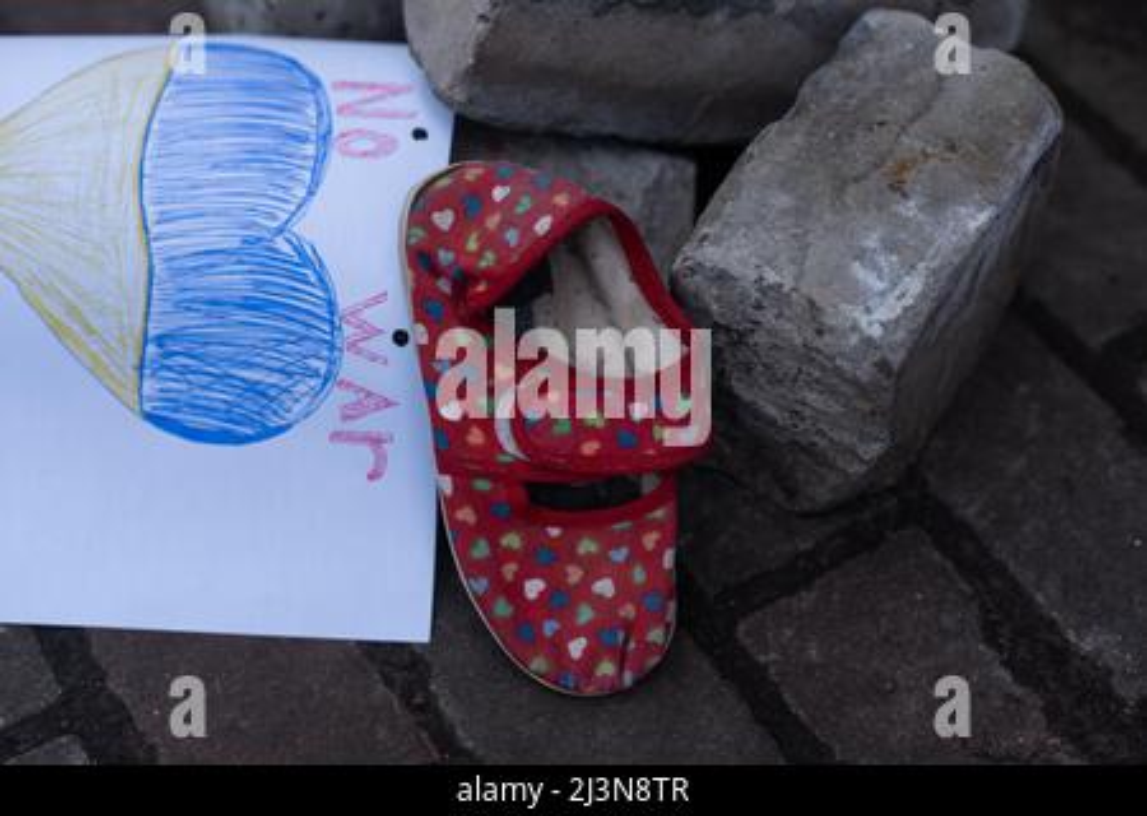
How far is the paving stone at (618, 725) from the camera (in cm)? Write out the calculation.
Endpoints: (429, 667), (777, 747)
Physical size ≈ 10.7 cm
Apparent size = √((777 - 429)² + (747 - 667)²) = 357 px
Focal length ≈ 1680 px
Distance = focal length × physical size / apparent size = 1680 × 10.7 / 357 = 50.4 cm
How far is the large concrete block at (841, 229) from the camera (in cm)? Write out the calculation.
Endpoints: (1011, 53), (744, 480)
Physical size ≈ 15.3 cm
Apparent size = √((1011 - 744)² + (480 - 53)²) = 504 px
Distance = focal length × physical size / apparent size = 1680 × 15.3 / 504 = 51.0 cm
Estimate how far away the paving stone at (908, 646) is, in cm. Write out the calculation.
Endpoints: (905, 530), (1052, 762)
Physical size ≈ 8.4 cm
Apparent size = √((1052 - 905)² + (762 - 530)²) = 275 px
Distance = focal length × physical size / apparent size = 1680 × 8.4 / 275 = 51.3 cm
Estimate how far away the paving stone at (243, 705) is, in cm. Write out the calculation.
Endpoints: (92, 633), (436, 756)
Physical size ≈ 10.9 cm
Apparent size = √((436 - 92)² + (756 - 633)²) = 365 px
Distance = focal length × physical size / apparent size = 1680 × 10.9 / 365 = 50.2 cm
